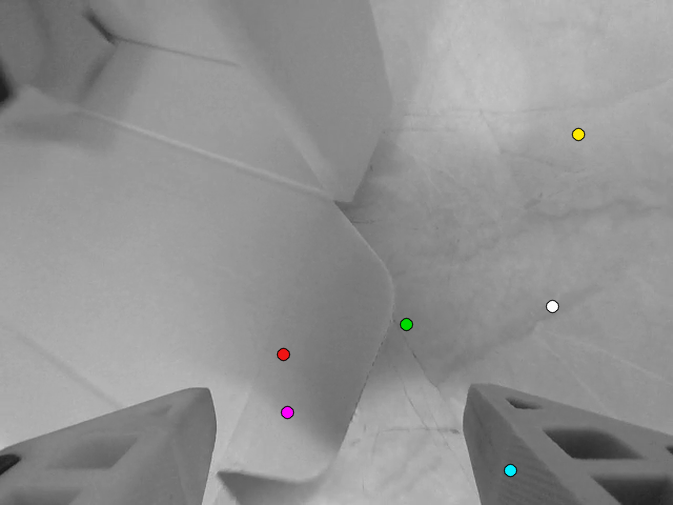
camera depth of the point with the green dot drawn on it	0.15 m.
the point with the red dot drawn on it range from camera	0.15 m.
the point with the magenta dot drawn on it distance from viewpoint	0.15 m.
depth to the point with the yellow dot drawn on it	0.15 m.
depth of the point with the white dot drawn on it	0.14 m.
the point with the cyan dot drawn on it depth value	0.07 m.
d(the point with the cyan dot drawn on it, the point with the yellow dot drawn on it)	0.13 m.
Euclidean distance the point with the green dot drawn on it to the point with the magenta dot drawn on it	0.05 m.
